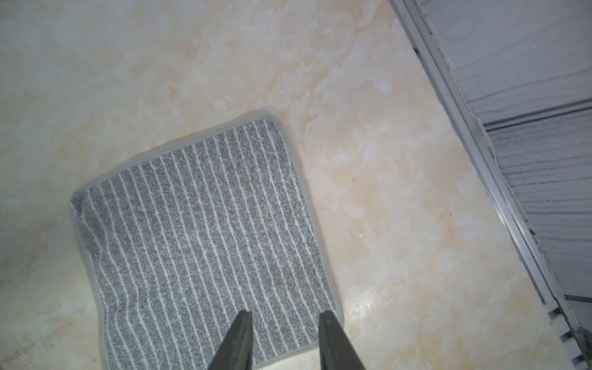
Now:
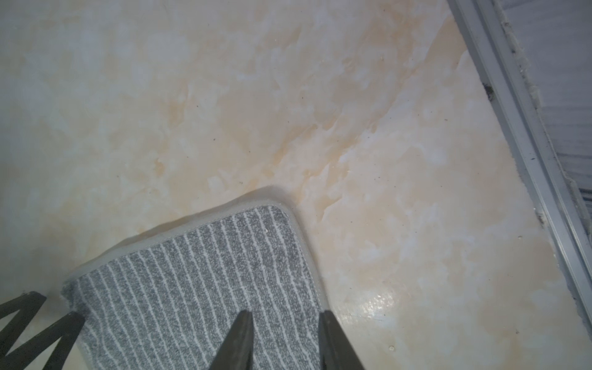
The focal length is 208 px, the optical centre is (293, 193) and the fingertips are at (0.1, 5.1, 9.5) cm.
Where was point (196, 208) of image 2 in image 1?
[203, 126]
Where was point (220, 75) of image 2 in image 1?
[227, 26]
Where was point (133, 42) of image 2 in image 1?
out of view
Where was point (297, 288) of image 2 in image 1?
[286, 185]
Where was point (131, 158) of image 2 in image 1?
[149, 86]
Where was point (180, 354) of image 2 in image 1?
[182, 255]
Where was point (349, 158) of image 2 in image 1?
[323, 87]
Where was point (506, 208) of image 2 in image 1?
[432, 121]
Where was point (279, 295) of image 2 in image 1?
[271, 192]
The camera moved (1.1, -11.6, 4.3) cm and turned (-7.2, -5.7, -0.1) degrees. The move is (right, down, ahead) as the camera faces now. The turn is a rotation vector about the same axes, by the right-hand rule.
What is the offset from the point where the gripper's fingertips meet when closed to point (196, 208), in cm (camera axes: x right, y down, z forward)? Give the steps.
Match in image 1: (203, 126)
Lens distortion: small
Corrected for the turn = (203, 126) rotated by (7.2, 5.7, 0.1) degrees = (223, 99)
Disparity in y = 99 − 208 = -109 px
Pixels from centre = 99 − 193 = -94 px
Depth = (focal length × move down − pixels from centre × move ahead) / disparity = (208 × (-11.6) − (-94) × 4.3) / (-109) = (-2412.8 − (-404.2)) / (-109) = -2008.6 / (-109) = 18.4 cm
Right of the camera = (x − centre x) × depth / focal length = (196 − 293) × 18.4 / 208 = -8.6 cm
Down from the camera = (y − centre y) × depth / focal length = (208 − 193) × 18.4 / 208 = 1.3 cm
Offset = (right, down, depth) − fingertips = (-8.6, 1.3, 18.4) − (0.1, 5.1, 9.5) = (-8.7, -3.8, 8.9) cm
Is that point where the fingertips would close? no
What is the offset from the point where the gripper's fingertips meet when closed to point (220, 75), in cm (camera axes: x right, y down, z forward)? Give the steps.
Match in image 1: (227, 26)
Lens distortion: small, but non-square pixels can throw off triangulation
Depth by eye ≈ 17.9 cm
Right of the camera ≈ -6.3 cm
Down from the camera ≈ -9.5 cm
Offset = (right, down, depth) − fingertips = (-6.3, -9.5, 17.9) − (0.1, 5.1, 9.5) = (-6.4, -14.6, 8.4) cm
Is that point where the fingertips would close? no
